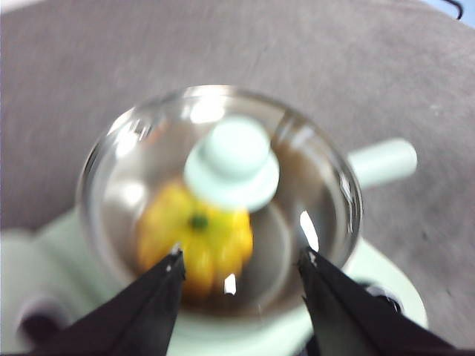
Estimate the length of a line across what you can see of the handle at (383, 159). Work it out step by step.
Actual span ≈ 3.1 cm
Edge pixels: (378, 143), (390, 181)
Apparent span = √((390 - 378)² + (181 - 143)²) = 40 px
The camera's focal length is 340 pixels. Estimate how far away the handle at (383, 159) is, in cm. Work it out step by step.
Distance from the camera = focal length × actual span / apparent span = 340 × 3.1 / 40 = 26.4 cm
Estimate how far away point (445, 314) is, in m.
0.32
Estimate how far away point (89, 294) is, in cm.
19.2
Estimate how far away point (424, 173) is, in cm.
41.5
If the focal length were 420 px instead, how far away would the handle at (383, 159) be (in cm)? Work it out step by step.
Distance from the camera = focal length × actual span / apparent span = 420 × 3.1 / 40 = 32.5 cm
